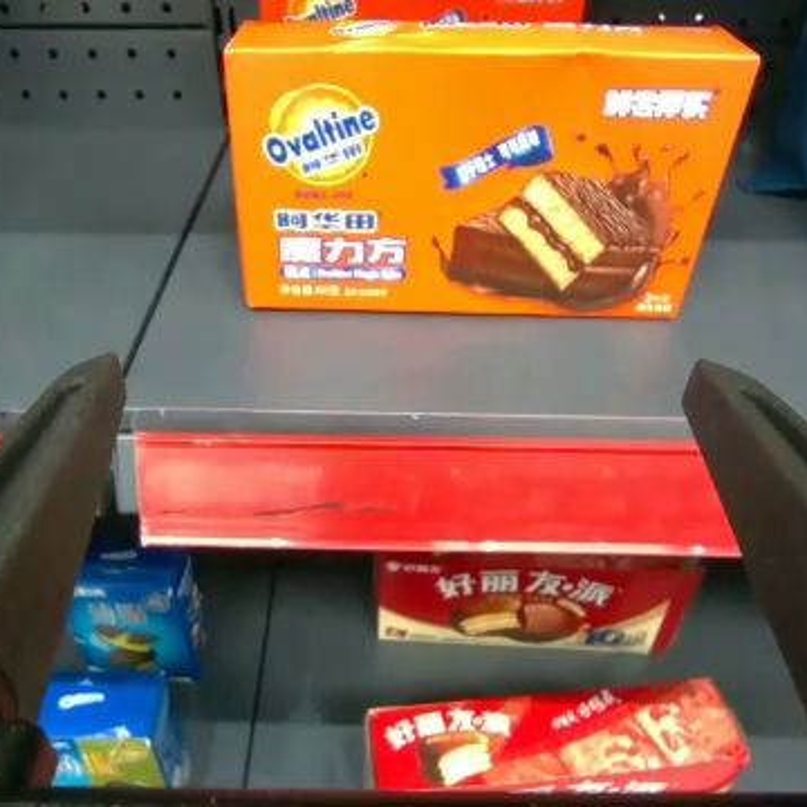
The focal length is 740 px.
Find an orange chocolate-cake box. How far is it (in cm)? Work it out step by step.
Position in the image: (485, 169)
Edges: (231, 162), (722, 173)
Size in the image = √((722 - 231)² + (173 - 162)²) = 491 px
Real size ≈ 18.1 cm
Depth = focal length × real size / size in the image = 740 × 18.1 / 491 = 27.3 cm
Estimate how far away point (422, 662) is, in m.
0.649
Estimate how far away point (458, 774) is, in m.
0.468
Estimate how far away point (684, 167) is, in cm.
26.7
